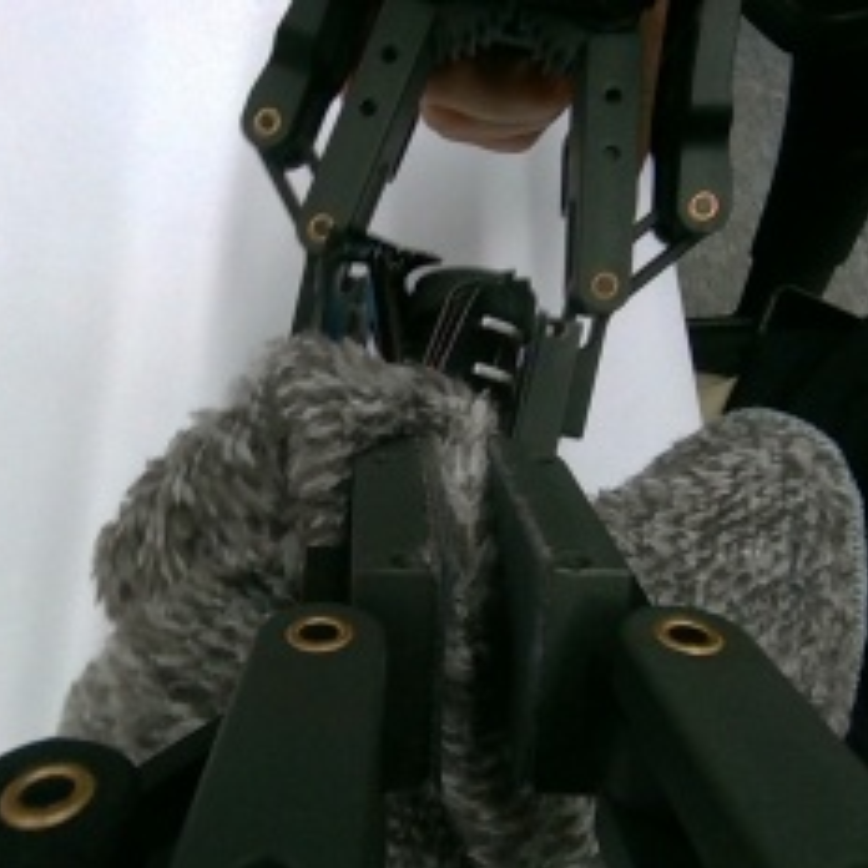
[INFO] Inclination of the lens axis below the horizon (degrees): 67
